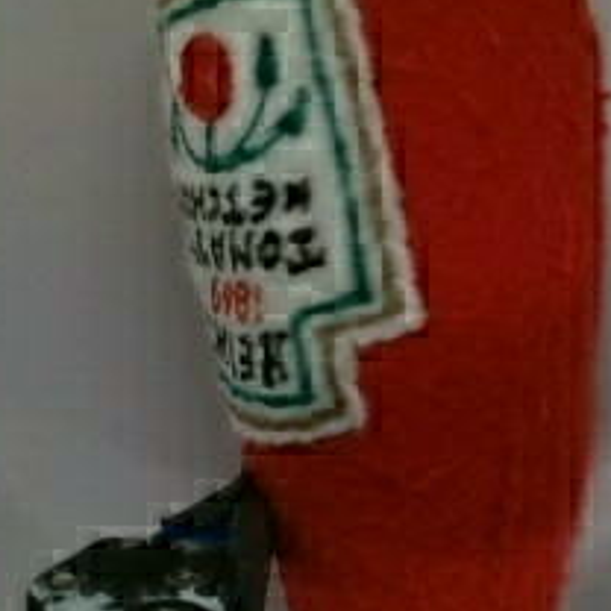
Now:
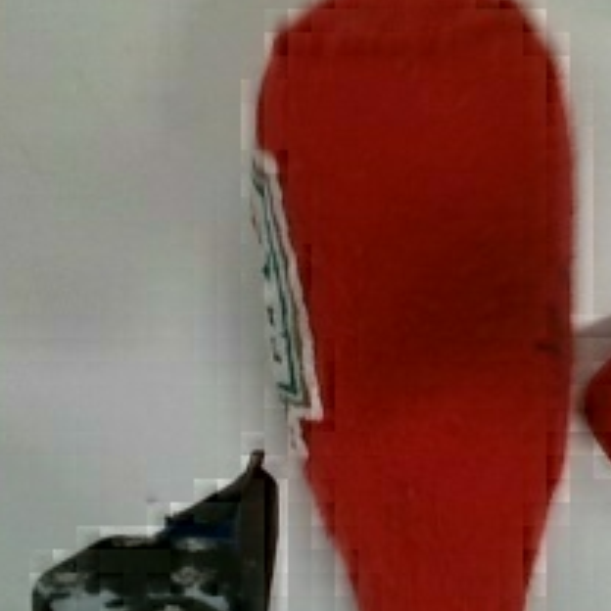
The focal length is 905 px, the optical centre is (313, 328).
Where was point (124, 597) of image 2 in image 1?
on the gripper
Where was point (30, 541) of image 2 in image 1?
out of view
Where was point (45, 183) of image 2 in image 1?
out of view
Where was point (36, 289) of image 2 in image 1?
out of view
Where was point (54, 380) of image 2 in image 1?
out of view
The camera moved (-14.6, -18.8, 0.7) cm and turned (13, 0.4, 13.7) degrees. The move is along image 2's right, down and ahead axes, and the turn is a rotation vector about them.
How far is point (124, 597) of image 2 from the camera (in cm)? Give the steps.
Match in image 1: it moves with the camera, so can't triangulate
Depth ≈ 11.1 cm
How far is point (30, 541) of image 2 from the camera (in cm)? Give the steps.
Match in image 1: out of view, so can't triangulate
Depth ≈ 20.1 cm
